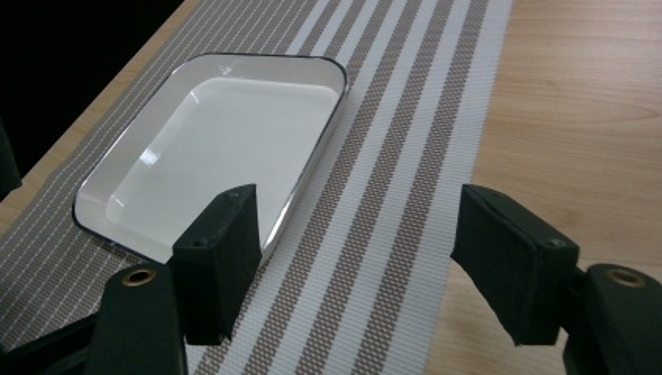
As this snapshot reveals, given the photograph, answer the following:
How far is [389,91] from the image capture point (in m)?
0.208

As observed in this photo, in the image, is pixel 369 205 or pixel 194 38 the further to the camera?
pixel 194 38

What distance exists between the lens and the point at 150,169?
23.5 centimetres

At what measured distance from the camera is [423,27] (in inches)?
9.05

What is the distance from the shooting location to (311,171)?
0.187m

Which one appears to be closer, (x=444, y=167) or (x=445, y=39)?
(x=444, y=167)

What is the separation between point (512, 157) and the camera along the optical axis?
0.162m

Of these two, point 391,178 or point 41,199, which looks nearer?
point 391,178

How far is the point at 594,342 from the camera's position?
6.2 cm

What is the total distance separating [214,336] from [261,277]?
98mm

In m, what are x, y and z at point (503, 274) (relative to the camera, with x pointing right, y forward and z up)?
(0.040, 0.079, -0.020)

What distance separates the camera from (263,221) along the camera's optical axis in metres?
0.185

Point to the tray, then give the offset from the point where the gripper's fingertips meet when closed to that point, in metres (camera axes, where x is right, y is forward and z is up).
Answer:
[211, 133], offset (-0.092, 0.124, 0.044)

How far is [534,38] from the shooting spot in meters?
0.197

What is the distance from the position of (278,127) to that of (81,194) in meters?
0.134

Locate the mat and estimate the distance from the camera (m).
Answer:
[391,157], 0.182 m

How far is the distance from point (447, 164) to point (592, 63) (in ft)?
0.313

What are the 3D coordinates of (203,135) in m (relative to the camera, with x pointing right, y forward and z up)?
(-0.088, 0.237, 0.036)

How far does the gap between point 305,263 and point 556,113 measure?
0.145m
